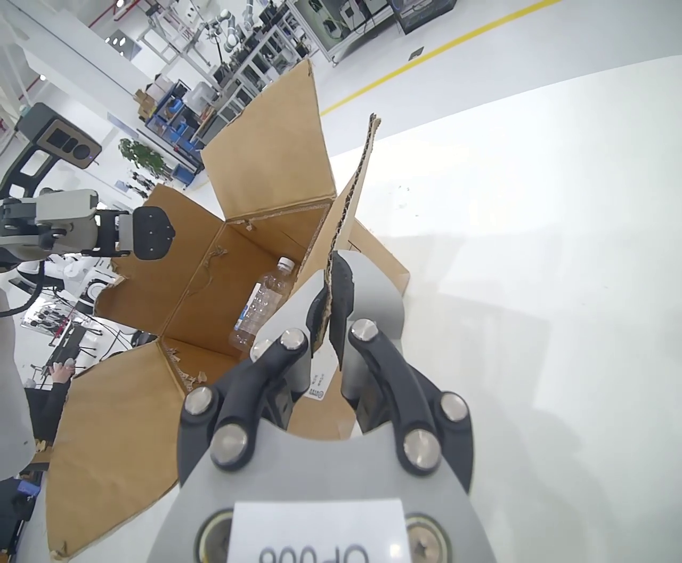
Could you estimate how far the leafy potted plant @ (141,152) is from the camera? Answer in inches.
About 199.3 in.
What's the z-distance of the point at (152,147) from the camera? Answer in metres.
About 5.114 m.
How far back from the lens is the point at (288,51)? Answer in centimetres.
About 423.4 cm.
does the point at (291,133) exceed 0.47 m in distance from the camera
No.
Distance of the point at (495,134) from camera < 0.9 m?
Yes.
